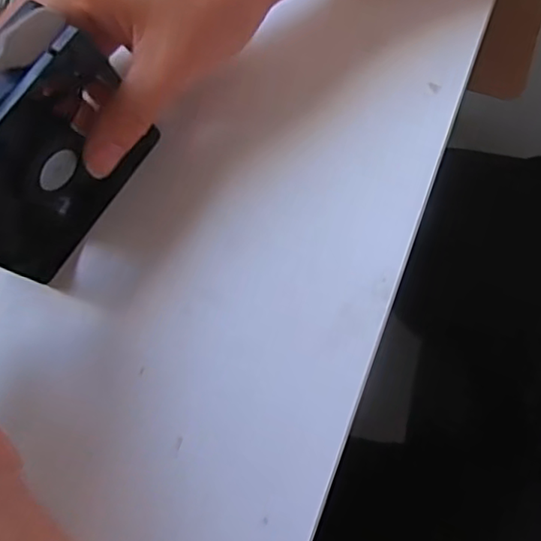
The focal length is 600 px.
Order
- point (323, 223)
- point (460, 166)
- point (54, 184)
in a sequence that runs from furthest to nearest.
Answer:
1. point (460, 166)
2. point (323, 223)
3. point (54, 184)

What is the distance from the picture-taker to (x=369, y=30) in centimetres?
30.4

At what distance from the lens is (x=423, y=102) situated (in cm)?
30.0

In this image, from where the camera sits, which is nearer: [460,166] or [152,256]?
[152,256]

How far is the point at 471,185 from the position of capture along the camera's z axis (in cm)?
50.0

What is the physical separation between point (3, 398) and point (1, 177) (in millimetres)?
91

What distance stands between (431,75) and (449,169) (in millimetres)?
219

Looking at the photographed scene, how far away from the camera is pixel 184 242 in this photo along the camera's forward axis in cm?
30.0

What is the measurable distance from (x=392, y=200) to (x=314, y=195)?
0.128 feet

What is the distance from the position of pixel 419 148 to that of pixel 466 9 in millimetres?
82

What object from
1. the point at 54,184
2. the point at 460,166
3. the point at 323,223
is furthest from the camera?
the point at 460,166

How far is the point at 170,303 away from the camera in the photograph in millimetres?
294

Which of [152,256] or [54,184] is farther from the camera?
[152,256]

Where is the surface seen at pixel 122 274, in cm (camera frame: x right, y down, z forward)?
(-6.9, 0.1, 29.9)

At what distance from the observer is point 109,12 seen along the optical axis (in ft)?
0.799

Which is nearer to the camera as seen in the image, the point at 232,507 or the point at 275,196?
the point at 232,507

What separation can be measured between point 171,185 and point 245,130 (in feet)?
0.152

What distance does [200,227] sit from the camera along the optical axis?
30.0cm

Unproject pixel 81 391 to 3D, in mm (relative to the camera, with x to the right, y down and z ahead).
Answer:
(-80, 51, 277)

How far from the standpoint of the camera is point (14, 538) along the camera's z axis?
207 millimetres

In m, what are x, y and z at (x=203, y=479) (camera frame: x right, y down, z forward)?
(-0.027, 0.088, 0.270)

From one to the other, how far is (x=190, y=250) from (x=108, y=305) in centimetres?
4.5

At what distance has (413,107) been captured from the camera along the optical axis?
0.985 ft
